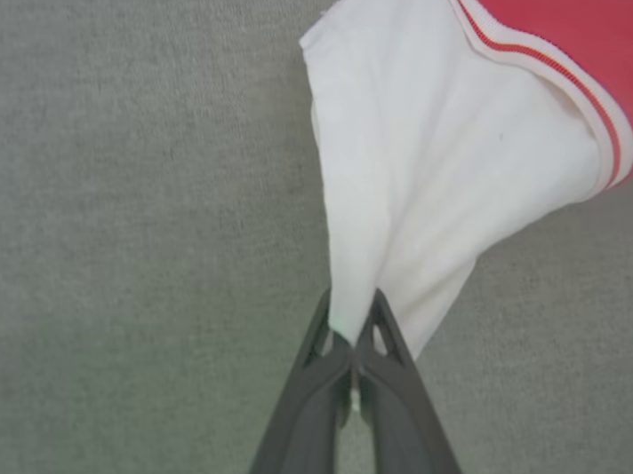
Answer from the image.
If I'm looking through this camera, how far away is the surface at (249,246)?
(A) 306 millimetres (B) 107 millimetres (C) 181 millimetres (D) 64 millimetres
C
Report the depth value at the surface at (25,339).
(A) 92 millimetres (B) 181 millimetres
B
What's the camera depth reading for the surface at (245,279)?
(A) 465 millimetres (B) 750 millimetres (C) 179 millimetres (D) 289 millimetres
C
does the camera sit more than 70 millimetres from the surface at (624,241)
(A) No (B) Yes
B
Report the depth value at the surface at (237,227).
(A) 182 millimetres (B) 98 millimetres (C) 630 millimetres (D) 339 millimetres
A
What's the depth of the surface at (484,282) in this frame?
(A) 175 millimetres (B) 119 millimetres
A
